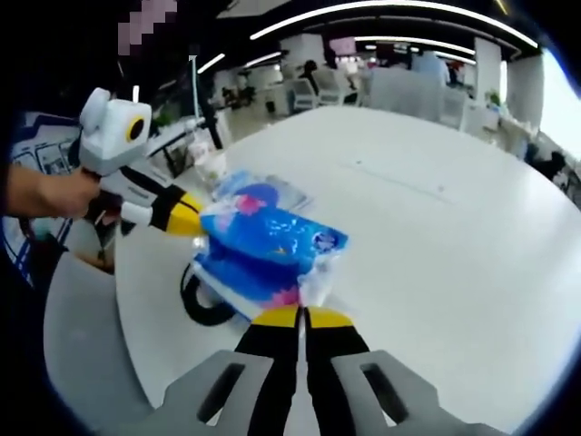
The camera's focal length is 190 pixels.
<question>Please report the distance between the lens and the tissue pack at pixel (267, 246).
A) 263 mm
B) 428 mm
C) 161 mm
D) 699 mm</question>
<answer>C) 161 mm</answer>
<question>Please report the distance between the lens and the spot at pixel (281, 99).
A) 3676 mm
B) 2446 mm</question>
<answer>A) 3676 mm</answer>
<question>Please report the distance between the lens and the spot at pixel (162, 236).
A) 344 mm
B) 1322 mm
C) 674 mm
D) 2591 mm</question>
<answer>A) 344 mm</answer>
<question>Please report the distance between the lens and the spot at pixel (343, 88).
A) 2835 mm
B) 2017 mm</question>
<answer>B) 2017 mm</answer>
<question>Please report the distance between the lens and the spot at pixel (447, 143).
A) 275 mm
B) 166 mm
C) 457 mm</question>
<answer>C) 457 mm</answer>
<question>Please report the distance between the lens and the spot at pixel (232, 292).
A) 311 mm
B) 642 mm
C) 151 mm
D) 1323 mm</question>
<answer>C) 151 mm</answer>
